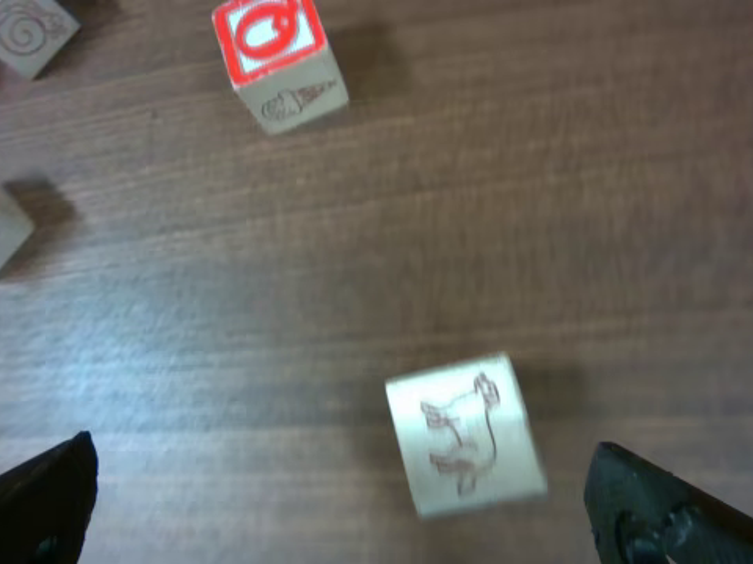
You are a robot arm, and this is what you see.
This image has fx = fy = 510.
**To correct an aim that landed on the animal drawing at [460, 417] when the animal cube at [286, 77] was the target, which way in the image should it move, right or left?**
left

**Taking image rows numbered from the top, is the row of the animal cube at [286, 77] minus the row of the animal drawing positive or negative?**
negative

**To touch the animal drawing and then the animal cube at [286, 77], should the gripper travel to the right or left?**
left

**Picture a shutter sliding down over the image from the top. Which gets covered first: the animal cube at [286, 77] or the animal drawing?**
the animal cube

